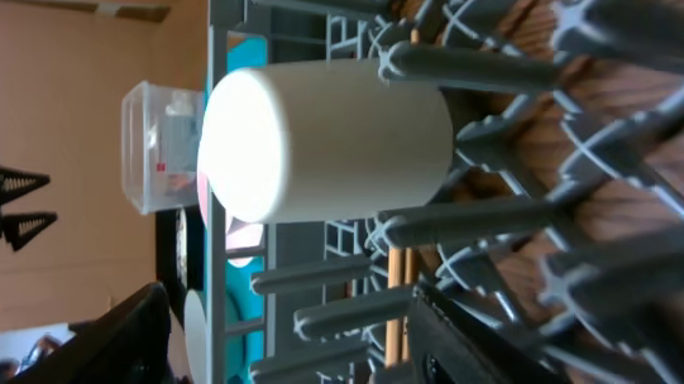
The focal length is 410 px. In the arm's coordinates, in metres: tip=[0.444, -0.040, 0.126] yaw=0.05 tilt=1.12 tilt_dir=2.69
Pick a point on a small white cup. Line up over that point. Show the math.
Small white cup: pixel (321, 145)
Spot straight below the gripper: (574, 252)
Gap right in the picture: about -0.034 m
Gap up in the picture: about 0.039 m
Picture right, in the arm's axes = (cos(yaw), sin(yaw)) = (cos(0.05), sin(0.05)) = (0.999, 0.050)
Picture up, in the arm's axes = (-sin(yaw), cos(yaw)) = (-0.050, 0.999)
Move = gap right * picture right + gap up * picture up = -0.034 * (0.999, 0.050) + 0.039 * (-0.050, 0.999) = (-0.036, 0.037) m
New position = tip + move = (0.444, -0.040) + (-0.036, 0.037) = (0.408, -0.003) m
Length of the move = sqrt((-0.036)^2 + 0.037^2) = 0.052 m
Lined up to begin with (within 0.02 m)? 0.052 >= 0.02, so no
